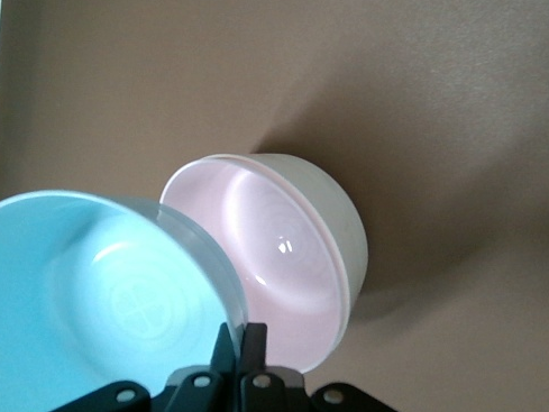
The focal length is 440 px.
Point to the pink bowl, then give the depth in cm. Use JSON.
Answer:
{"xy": [294, 257], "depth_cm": 25.5}

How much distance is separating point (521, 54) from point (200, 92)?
0.584 ft

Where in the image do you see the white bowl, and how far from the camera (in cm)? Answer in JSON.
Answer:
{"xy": [345, 229], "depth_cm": 20.0}

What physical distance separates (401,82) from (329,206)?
0.07 meters

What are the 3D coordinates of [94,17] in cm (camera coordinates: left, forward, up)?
(13.1, 30.9, 13.7)

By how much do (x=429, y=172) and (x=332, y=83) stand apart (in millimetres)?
64

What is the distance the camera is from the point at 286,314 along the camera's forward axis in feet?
0.85

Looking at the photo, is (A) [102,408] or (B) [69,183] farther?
(B) [69,183]

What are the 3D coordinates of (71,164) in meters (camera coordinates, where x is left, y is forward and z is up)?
(0.189, 0.401, 0.039)

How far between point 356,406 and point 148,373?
0.11 m

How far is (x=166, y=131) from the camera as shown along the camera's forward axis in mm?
303

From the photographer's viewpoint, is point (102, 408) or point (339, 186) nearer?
point (102, 408)

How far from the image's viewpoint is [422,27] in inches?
7.11

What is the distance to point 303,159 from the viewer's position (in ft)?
0.79

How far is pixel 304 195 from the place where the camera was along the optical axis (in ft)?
0.61

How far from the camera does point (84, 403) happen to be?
10.8 centimetres

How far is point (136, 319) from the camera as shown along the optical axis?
7.41 inches

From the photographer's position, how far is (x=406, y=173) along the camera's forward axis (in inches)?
8.18

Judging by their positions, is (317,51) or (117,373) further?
(317,51)
